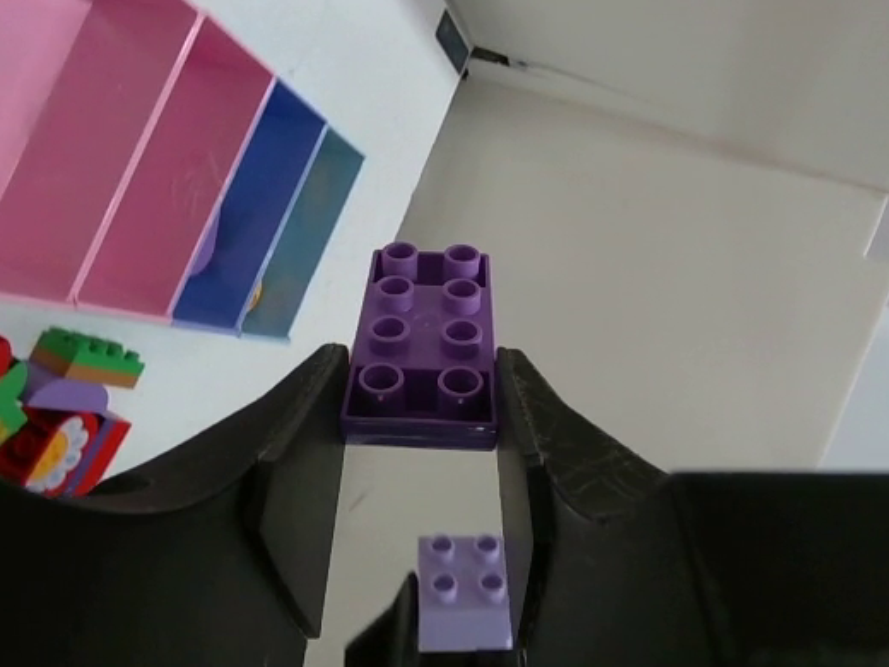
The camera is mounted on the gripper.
To fit around the purple lego at 421,383, the fingers should spread 1.2 in.
By my estimate, the purple lego at 421,383 is 5.6 in from the camera.
